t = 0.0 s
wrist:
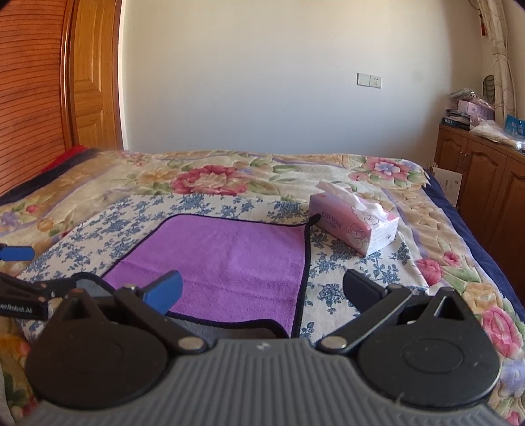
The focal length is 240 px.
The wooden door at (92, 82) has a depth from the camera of 128 centimetres.
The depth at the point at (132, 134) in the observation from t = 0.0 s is 181 centimetres.
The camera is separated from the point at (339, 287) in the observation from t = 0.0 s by 31 centimetres.
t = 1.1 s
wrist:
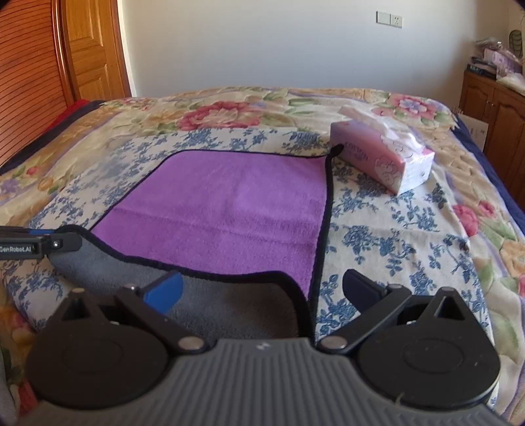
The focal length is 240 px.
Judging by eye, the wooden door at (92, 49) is 110 centimetres from the camera.
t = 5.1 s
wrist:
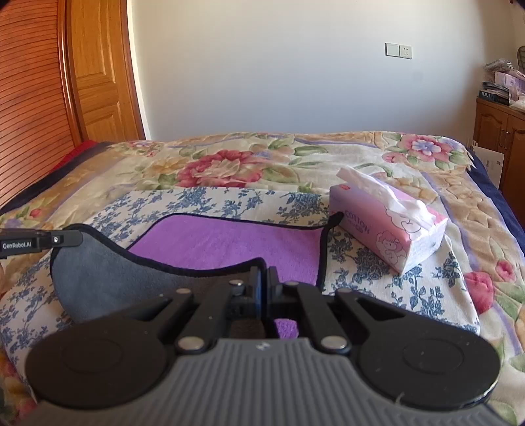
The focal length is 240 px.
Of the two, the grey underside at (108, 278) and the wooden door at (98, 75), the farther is the wooden door.
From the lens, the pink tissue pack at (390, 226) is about 25 centimetres away.
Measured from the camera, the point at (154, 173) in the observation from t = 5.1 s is 70 centimetres away.
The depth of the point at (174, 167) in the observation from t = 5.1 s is 72 centimetres.
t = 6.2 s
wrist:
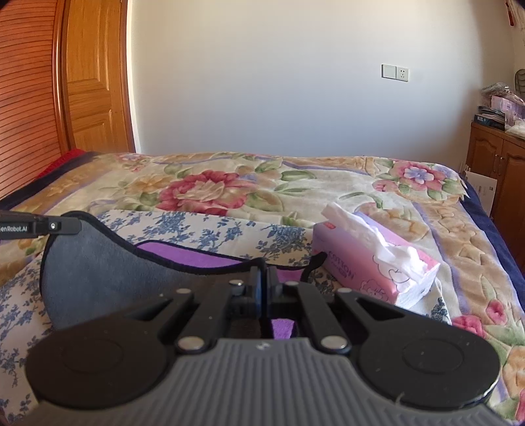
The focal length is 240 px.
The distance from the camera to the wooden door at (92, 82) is 121 centimetres.
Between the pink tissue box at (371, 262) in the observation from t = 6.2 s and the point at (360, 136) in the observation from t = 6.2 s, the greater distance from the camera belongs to the point at (360, 136) in the observation from t = 6.2 s.
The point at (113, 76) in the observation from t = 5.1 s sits 137 centimetres from the camera.
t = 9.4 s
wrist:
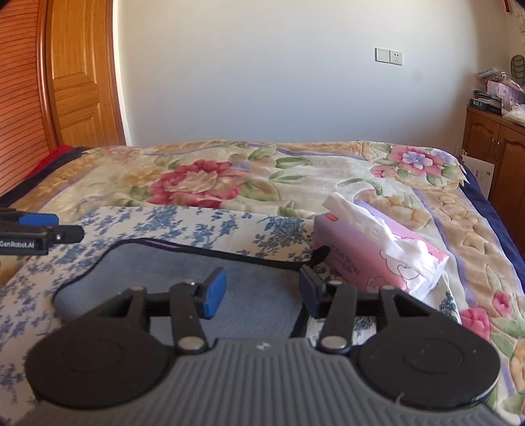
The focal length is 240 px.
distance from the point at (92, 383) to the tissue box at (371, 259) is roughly 24 centimetres
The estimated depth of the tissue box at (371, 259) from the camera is 23 centimetres.
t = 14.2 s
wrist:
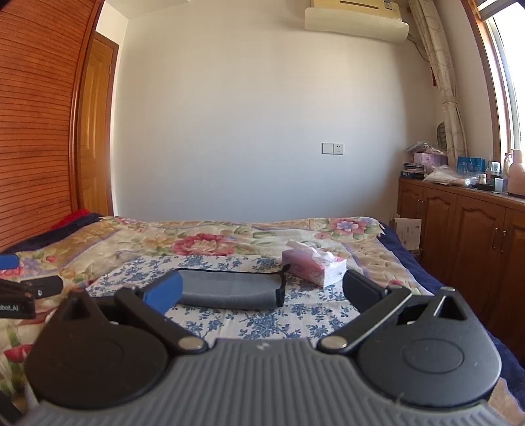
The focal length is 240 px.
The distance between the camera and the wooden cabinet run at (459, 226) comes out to 101 centimetres.
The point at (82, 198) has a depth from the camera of 100 centimetres.
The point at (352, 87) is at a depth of 168 centimetres.
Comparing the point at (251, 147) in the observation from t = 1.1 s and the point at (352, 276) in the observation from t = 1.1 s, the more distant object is the point at (251, 147) in the observation from t = 1.1 s.
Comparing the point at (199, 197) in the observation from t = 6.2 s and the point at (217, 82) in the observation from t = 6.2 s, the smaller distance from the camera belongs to the point at (199, 197) in the observation from t = 6.2 s.
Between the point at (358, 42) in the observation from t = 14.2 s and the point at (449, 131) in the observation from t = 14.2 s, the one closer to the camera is the point at (449, 131) in the observation from t = 14.2 s.
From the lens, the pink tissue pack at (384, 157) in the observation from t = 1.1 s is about 29 centimetres away.
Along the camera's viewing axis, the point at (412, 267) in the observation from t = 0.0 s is 34 centimetres out.
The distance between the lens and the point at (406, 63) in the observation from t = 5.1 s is 108 centimetres.
